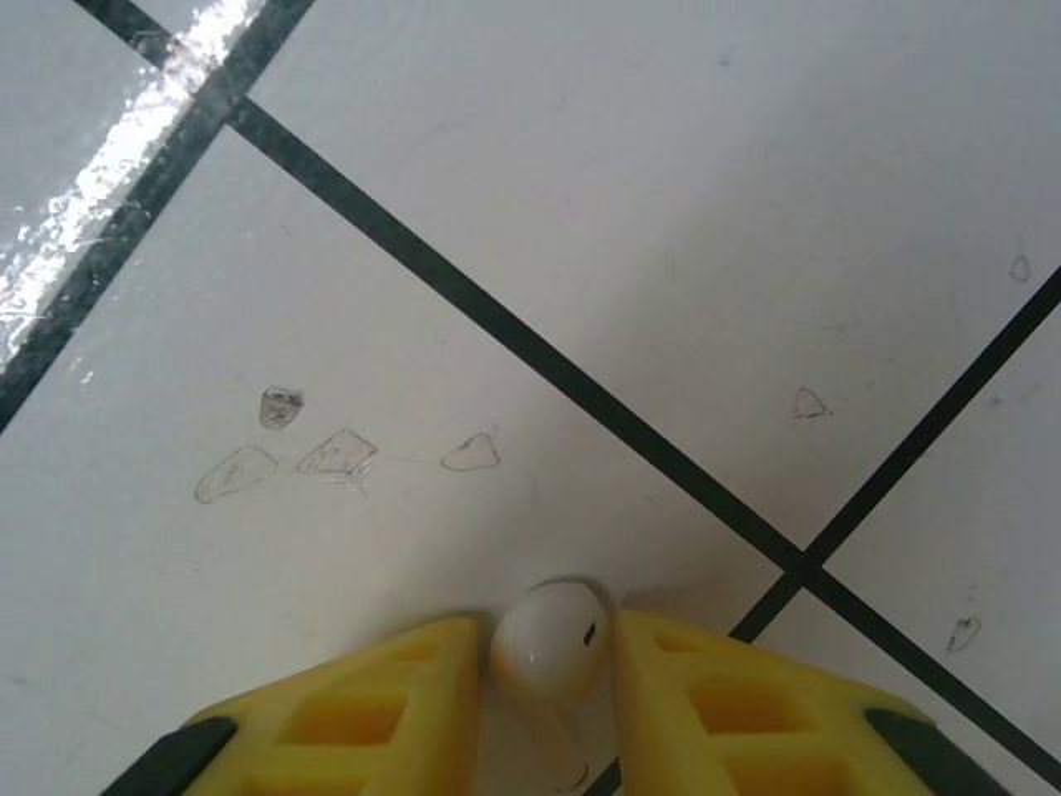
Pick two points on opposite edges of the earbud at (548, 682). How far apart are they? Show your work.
Real size: about 1.3 cm
Edge pixels: (493, 673), (591, 689)
Size in the image = sqrt((591 - 493)^2 + (689 - 673)^2) = 99 px
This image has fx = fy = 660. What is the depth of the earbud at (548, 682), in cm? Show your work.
Distance from the camera = focal length * real size / size in the image = 660 * 1.3 / 99 = 8.7 cm
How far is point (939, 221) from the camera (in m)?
0.088
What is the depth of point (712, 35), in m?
0.080
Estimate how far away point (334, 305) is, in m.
0.082
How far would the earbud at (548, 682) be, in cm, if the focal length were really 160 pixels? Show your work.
Distance from the camera = focal length * real size / size in the image = 160 * 1.3 / 99 = 2.1 cm
